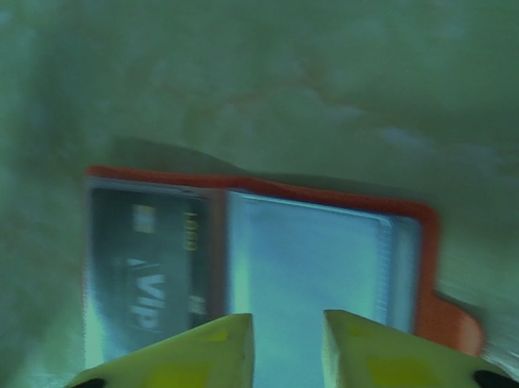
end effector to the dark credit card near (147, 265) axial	67 millimeters
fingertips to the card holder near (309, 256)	49 millimeters
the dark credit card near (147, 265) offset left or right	Left: 56 millimeters
